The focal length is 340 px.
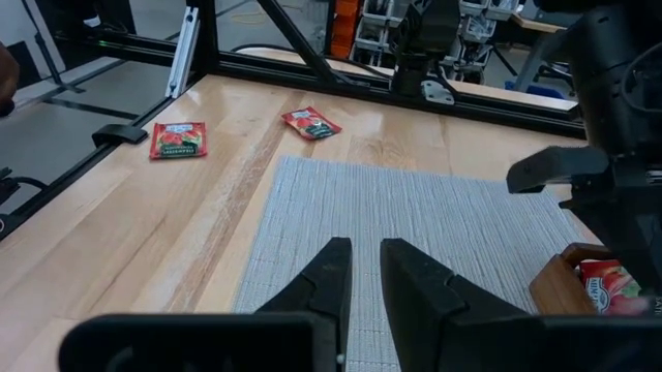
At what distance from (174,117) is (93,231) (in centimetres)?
21.9

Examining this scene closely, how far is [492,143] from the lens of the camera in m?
0.53

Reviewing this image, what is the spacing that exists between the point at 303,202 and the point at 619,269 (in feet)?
0.92

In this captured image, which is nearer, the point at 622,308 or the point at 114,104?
the point at 622,308

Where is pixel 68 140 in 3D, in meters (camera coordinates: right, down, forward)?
(-1.400, -0.241, 1.749)

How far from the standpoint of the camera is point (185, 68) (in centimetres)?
52.5

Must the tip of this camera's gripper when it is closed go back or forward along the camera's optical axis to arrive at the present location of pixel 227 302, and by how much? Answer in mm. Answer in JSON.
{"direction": "forward", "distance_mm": 158}

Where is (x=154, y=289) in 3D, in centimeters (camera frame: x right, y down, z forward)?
(-14.5, 8.4, 26.8)

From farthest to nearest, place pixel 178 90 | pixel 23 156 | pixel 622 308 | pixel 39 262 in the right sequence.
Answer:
pixel 23 156
pixel 178 90
pixel 39 262
pixel 622 308

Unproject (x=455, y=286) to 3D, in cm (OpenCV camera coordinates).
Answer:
(2.5, 2.1, 6.9)

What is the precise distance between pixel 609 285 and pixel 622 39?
0.18 metres

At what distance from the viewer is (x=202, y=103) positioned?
0.51 meters

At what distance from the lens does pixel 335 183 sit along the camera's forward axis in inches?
15.79

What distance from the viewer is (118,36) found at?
0.62 m

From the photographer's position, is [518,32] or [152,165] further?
[518,32]

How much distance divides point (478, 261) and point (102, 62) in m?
2.97

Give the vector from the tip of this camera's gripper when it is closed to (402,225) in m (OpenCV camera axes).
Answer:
(0.063, 0.024, 0.250)

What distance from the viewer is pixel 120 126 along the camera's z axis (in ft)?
1.40

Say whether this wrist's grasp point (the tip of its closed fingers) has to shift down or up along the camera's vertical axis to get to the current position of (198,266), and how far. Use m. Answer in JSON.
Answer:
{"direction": "down", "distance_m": 0.052}

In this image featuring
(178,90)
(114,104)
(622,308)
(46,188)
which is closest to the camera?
(622,308)

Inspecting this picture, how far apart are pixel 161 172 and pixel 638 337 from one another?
1.363 feet

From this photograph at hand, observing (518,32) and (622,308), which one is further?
(518,32)

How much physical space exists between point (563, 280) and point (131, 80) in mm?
2787

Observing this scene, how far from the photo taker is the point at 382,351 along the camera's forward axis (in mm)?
251

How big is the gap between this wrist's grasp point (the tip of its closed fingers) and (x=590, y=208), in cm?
22.0

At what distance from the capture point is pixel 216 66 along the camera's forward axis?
591mm

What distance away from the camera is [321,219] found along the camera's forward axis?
35.2 cm
